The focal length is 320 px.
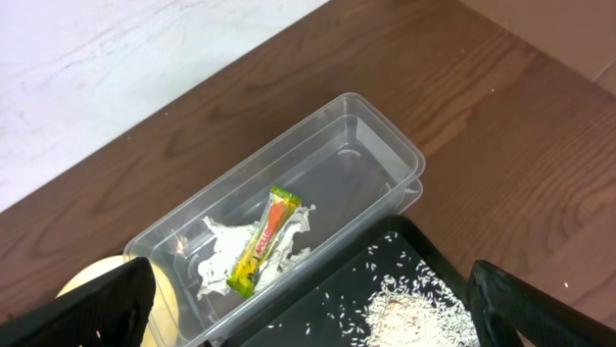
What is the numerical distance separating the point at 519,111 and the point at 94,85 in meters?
0.615

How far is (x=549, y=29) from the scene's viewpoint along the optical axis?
0.488 metres

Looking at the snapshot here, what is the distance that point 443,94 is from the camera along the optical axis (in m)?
0.483

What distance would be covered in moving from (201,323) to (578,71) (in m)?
0.632

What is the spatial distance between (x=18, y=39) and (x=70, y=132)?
0.151 metres

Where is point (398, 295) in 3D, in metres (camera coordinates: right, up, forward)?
(0.105, -0.142, 0.371)

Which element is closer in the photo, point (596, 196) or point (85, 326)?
point (85, 326)

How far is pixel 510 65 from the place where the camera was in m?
0.489

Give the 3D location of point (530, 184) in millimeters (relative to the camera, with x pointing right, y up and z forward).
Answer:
(287, -14, 408)

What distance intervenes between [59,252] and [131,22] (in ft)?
1.143

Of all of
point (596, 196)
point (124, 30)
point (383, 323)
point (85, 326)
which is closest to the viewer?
point (85, 326)

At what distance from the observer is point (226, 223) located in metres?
0.419

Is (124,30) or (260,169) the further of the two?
(124,30)

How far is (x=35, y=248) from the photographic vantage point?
47.2cm

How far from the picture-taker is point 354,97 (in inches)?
14.77

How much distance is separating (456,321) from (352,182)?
20.3 cm

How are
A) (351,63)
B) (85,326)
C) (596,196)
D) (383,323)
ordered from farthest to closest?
(351,63) → (596,196) → (383,323) → (85,326)

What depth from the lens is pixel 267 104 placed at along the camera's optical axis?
1.722 feet

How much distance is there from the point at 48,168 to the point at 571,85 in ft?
2.656

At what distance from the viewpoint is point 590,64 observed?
46.2cm

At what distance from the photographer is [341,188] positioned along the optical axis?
0.436m

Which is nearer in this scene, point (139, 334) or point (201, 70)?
point (139, 334)

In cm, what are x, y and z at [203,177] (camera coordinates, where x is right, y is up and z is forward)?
(-15.9, -0.7, 48.3)
